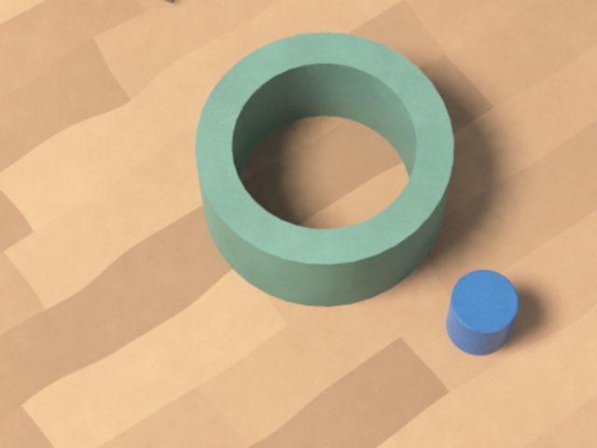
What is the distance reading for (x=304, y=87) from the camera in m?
0.68

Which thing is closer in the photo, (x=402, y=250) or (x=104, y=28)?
(x=402, y=250)

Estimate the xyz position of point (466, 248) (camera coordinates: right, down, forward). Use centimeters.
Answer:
(7.2, 1.1, 68.2)

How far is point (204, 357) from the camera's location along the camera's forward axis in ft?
2.18

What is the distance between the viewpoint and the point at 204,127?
0.65m

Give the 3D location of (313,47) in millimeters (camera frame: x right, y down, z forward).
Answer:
(6, -75, 668)

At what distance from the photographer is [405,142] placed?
68.1cm

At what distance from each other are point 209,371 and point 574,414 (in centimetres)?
15.2

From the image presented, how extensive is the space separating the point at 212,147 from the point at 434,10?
0.14 metres

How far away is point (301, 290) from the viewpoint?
25.88 inches

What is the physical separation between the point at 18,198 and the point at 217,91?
0.345ft

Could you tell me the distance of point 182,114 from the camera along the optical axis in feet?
2.33

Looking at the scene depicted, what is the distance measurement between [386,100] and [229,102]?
6.8cm

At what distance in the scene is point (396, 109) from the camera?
66.9cm

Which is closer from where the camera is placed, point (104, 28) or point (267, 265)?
point (267, 265)

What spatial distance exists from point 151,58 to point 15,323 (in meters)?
0.14

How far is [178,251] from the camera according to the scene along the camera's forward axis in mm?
683

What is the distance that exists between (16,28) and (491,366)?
0.27 meters

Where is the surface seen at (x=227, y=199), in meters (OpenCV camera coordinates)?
(-0.029, -0.010, 0.640)

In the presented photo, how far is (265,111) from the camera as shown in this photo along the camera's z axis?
2.244 ft
